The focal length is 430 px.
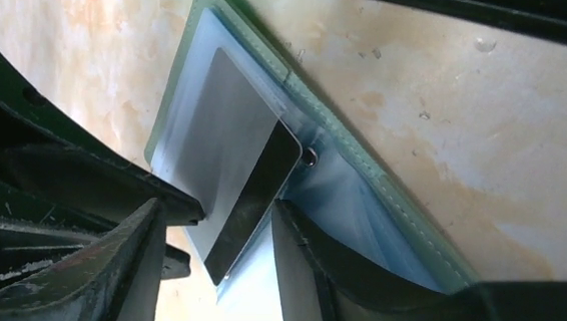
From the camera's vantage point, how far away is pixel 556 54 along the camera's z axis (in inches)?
3.70

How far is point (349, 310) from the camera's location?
0.219 ft

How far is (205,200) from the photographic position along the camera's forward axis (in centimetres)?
18.7

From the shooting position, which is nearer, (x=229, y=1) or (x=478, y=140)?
(x=478, y=140)

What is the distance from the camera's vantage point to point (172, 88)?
20.2 cm

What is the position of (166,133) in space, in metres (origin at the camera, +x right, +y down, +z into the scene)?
(-0.058, -0.013, 0.208)

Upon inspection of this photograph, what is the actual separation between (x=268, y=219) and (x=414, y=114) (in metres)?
0.065

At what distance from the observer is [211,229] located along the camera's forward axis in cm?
18.6

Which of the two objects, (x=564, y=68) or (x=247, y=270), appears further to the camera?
(x=247, y=270)

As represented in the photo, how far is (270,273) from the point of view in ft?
0.549

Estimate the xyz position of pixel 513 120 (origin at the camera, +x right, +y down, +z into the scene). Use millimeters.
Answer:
(50, -9, 101)

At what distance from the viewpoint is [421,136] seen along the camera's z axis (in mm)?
117

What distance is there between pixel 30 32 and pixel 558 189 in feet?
1.374

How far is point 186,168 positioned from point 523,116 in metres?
0.137

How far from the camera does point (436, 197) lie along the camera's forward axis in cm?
11.6

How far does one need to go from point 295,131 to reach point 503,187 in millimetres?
64

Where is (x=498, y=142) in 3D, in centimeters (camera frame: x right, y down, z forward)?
(4.8, -0.4, 10.4)

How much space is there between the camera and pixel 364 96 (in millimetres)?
128

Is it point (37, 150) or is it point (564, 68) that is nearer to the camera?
point (564, 68)

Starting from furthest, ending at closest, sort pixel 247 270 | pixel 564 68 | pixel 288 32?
pixel 247 270
pixel 288 32
pixel 564 68

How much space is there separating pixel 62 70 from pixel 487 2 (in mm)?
324

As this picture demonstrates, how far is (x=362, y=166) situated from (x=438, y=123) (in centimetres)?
2.6

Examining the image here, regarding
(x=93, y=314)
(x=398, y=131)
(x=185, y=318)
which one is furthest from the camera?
(x=185, y=318)
